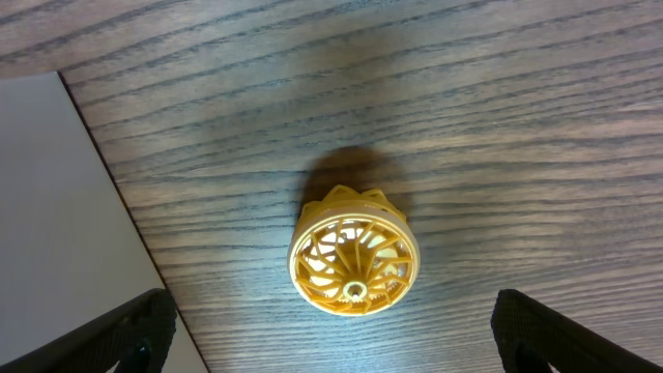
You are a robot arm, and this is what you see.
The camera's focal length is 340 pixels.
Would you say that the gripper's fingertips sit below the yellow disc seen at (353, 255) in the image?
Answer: yes
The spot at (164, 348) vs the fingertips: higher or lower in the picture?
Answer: lower
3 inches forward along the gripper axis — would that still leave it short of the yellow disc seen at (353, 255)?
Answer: no
